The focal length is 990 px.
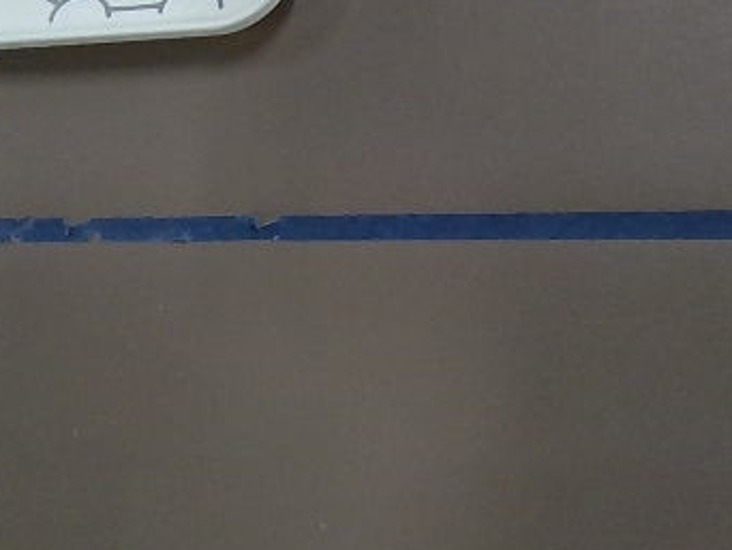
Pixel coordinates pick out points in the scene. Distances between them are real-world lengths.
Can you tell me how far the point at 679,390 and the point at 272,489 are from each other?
0.481 ft

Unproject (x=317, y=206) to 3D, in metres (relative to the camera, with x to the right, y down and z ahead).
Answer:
(-0.018, -0.026, 0.374)

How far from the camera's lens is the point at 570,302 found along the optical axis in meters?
0.342

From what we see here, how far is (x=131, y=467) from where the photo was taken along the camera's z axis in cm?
38.0

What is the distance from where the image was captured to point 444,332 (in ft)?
1.161

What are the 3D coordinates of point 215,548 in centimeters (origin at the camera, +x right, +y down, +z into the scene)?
(-5.3, 9.7, 36.6)

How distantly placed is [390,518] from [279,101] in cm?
16.2

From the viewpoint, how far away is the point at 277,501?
1.189ft

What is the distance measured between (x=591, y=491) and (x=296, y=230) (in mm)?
142

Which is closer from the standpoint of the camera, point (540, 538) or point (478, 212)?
point (540, 538)

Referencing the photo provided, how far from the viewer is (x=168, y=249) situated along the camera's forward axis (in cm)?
38.9

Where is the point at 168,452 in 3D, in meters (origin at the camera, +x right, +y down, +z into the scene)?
(-0.072, 0.065, 0.377)

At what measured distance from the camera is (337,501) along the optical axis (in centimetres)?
35.6

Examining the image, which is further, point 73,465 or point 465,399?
point 73,465

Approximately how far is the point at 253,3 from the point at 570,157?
0.460 feet

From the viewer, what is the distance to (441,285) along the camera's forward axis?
14.03 inches

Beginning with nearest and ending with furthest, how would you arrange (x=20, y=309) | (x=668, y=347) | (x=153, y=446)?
(x=668, y=347)
(x=153, y=446)
(x=20, y=309)

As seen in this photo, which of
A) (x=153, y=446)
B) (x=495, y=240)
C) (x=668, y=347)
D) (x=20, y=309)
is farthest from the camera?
(x=20, y=309)

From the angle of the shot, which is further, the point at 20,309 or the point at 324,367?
the point at 20,309

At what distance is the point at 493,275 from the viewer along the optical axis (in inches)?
13.84

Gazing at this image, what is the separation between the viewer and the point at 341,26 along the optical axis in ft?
1.256

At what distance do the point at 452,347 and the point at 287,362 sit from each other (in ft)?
0.202

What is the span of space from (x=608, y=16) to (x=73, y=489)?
0.871 ft
